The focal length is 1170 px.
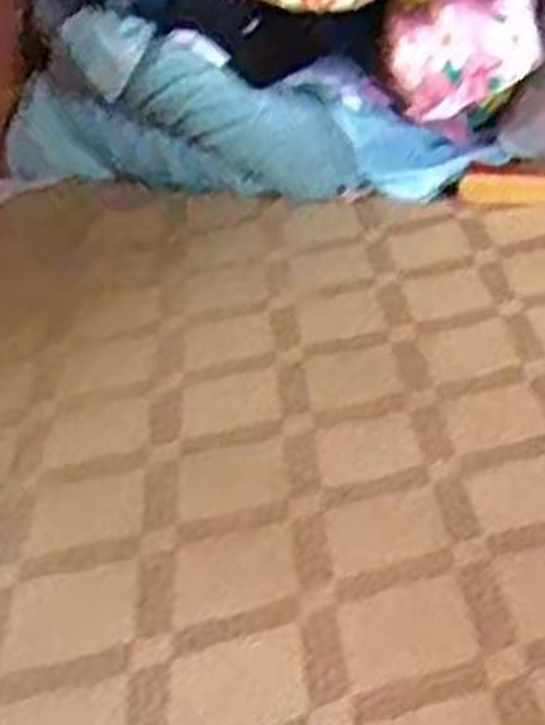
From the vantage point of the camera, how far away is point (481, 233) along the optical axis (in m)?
1.38

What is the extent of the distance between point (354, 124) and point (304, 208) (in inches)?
5.65

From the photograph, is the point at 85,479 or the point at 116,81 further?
the point at 116,81

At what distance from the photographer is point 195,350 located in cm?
116.8

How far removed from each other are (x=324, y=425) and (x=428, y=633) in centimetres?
29.0

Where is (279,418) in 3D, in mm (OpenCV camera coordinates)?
(7, 52, 1072)

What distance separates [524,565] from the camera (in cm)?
84.1

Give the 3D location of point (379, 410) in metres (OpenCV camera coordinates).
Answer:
(0.098, 0.044, 1.064)

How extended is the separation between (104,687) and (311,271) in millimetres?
614

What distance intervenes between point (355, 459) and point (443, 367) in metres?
0.19

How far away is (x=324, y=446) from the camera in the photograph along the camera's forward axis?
1.00m

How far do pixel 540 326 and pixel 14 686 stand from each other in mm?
648

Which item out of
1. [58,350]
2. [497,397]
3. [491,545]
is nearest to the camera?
[491,545]

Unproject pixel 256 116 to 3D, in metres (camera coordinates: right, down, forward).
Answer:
(-0.018, -0.315, 1.536)

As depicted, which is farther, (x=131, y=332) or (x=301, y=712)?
(x=131, y=332)

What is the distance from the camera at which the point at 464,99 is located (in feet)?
4.70

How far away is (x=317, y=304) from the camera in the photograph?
1227 mm

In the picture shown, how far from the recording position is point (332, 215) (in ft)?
4.69

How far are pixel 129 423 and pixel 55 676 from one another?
1.052 ft

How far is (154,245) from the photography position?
1403 millimetres

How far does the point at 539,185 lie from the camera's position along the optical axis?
56.25 inches

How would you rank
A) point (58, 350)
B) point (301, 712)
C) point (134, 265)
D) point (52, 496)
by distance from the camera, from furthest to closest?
1. point (134, 265)
2. point (58, 350)
3. point (52, 496)
4. point (301, 712)
